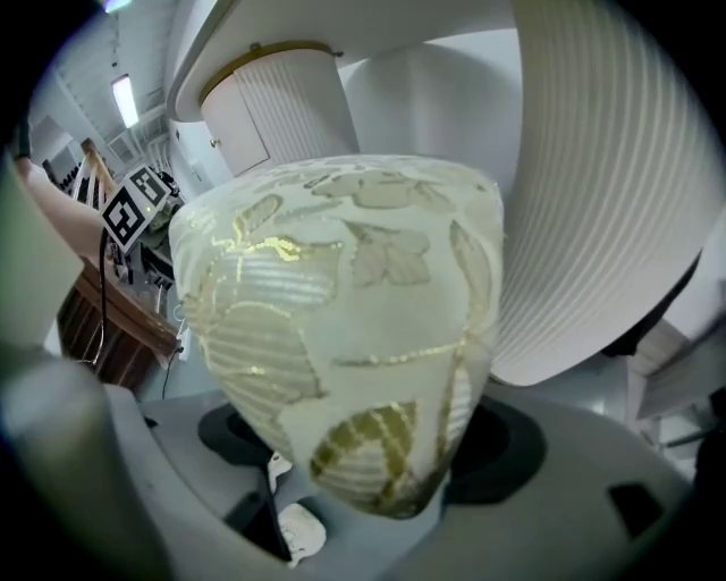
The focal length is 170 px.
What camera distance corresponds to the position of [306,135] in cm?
27.8

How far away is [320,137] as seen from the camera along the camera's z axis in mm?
290
